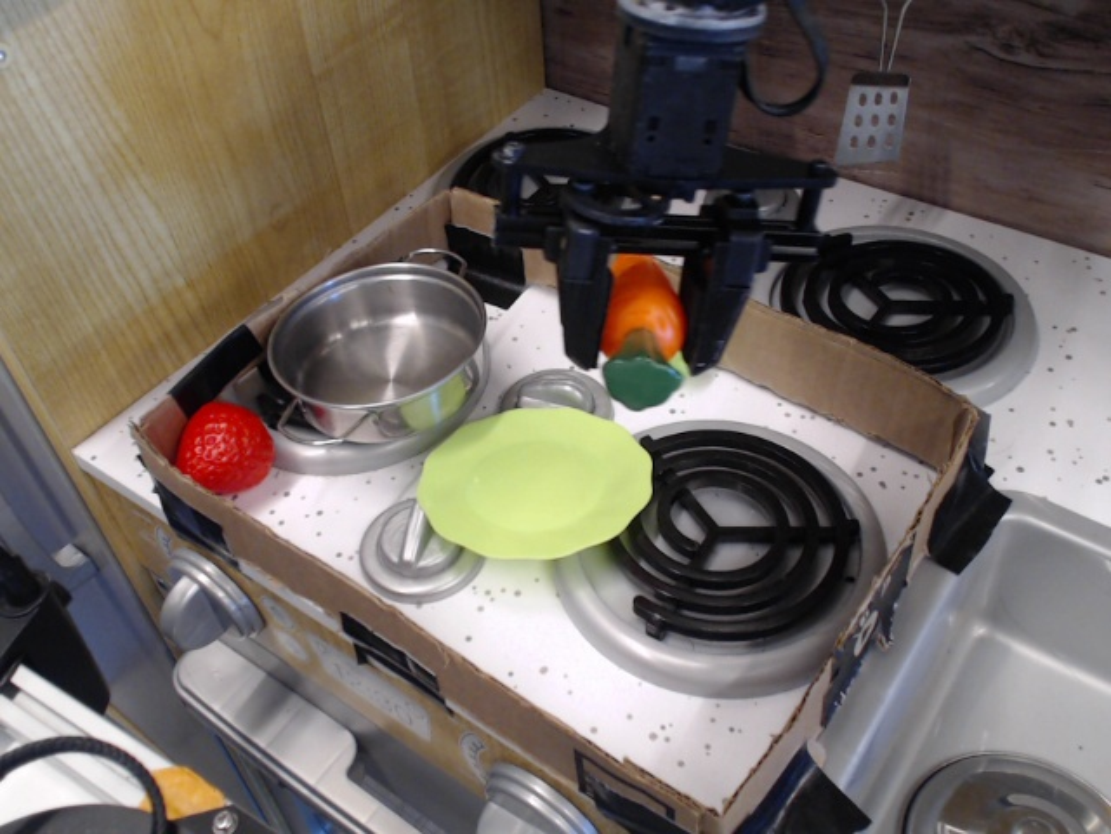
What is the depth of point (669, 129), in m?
0.296
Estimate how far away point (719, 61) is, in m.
0.286
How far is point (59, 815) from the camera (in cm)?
28.1
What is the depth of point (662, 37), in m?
0.281
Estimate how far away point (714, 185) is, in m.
0.306
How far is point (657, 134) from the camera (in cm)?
29.7
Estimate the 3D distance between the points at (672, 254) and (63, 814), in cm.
23.3
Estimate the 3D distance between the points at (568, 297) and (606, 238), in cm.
2.2
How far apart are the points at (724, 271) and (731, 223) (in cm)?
1.5
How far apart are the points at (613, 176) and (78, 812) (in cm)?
22.7
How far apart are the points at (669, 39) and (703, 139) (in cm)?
3.0
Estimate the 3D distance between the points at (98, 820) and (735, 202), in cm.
24.9
